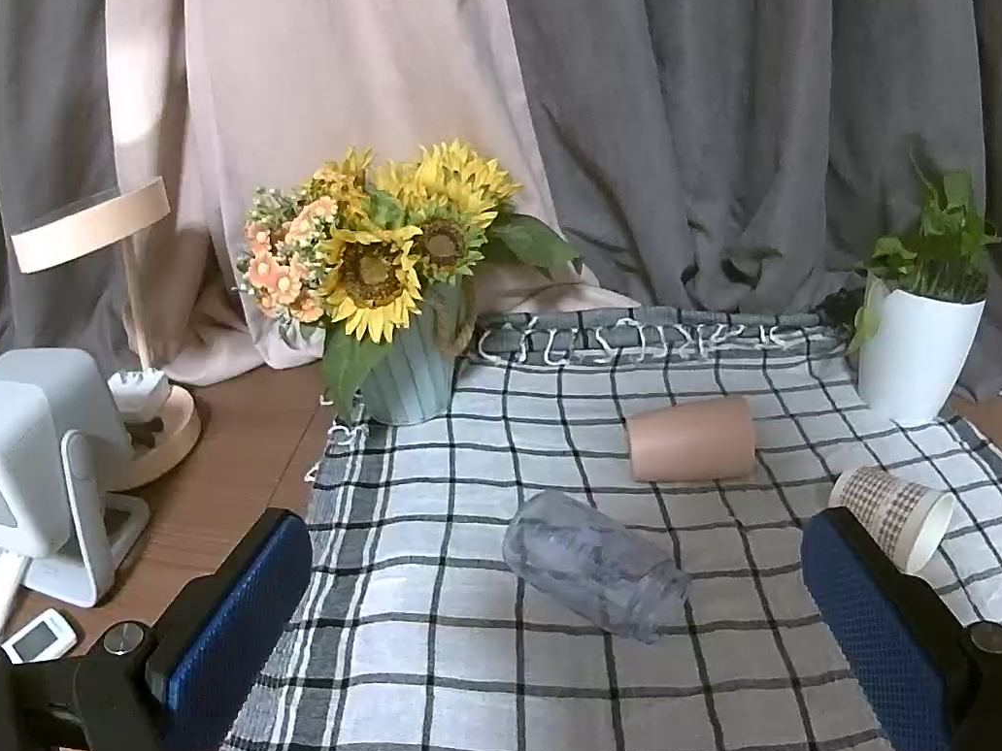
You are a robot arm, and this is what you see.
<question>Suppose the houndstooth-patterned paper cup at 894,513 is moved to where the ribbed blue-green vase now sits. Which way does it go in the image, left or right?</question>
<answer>left</answer>
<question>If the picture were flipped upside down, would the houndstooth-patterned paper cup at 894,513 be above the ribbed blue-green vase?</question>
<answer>yes</answer>
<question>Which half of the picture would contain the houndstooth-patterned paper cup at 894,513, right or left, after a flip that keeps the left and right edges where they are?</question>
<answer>right</answer>
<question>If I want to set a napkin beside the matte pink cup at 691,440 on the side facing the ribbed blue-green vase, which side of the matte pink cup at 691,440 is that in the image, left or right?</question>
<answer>left</answer>
